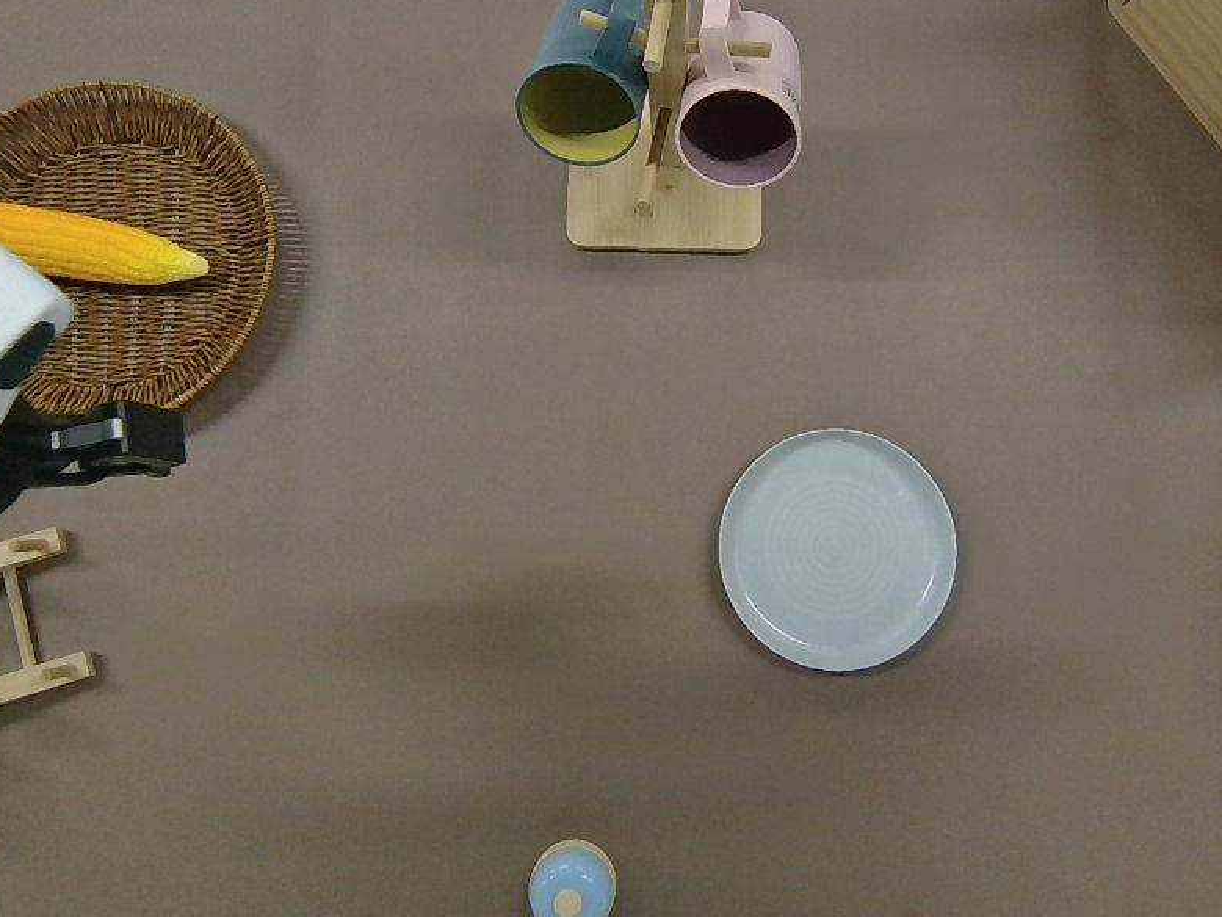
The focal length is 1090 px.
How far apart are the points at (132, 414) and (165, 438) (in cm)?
4.0
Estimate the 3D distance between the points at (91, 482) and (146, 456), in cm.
3.3
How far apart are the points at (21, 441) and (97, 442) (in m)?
0.040
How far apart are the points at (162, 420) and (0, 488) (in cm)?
9.1
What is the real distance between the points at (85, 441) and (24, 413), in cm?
3.2
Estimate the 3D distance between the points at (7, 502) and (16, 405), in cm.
4.3
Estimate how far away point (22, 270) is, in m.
0.430
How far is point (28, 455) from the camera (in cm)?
47.8
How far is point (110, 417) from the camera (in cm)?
50.7
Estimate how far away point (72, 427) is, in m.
0.507
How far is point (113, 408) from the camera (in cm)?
50.8
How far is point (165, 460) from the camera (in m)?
0.544
